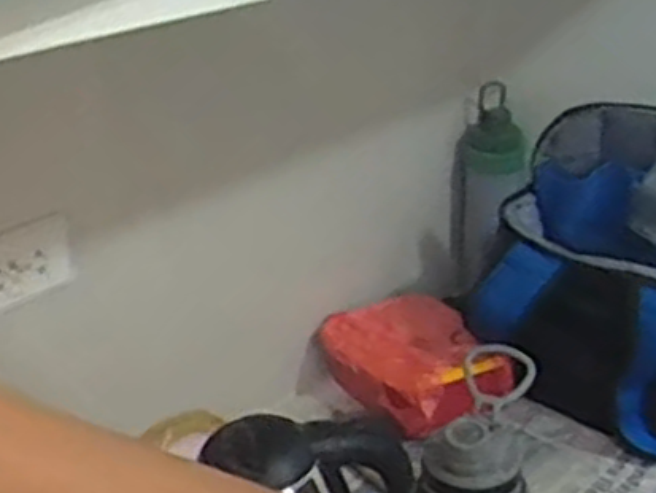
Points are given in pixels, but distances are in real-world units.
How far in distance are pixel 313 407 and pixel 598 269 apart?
0.417m

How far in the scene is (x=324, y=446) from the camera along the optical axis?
31.88 inches

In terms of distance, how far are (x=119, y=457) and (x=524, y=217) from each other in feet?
2.873

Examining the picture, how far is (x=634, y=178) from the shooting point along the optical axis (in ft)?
3.592

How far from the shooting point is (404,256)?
147.9cm

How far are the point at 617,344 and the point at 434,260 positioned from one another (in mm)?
485

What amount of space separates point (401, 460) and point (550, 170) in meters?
0.439

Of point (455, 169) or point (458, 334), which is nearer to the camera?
point (458, 334)

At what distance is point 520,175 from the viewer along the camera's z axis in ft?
4.189

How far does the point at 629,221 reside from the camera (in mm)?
1137

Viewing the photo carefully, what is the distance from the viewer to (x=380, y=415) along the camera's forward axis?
1113mm

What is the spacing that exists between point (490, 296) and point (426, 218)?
40.4 centimetres

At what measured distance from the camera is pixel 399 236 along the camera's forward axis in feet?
4.784

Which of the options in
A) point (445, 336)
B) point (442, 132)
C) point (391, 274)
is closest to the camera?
point (445, 336)

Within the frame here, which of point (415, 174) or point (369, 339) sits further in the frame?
point (415, 174)

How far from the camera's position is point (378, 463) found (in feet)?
2.710

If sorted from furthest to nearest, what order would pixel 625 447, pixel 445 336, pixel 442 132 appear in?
1. pixel 442 132
2. pixel 445 336
3. pixel 625 447

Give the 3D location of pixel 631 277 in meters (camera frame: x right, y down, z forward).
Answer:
(0.295, 0.030, 0.978)

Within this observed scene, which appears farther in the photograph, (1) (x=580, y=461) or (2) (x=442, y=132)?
(2) (x=442, y=132)

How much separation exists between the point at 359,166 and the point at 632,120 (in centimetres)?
45.8

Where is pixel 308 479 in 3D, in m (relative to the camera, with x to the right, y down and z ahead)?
(-0.015, 0.182, 0.799)

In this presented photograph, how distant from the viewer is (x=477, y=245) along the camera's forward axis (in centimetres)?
144.5

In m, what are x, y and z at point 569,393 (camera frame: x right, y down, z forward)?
(0.265, 0.161, 1.107)
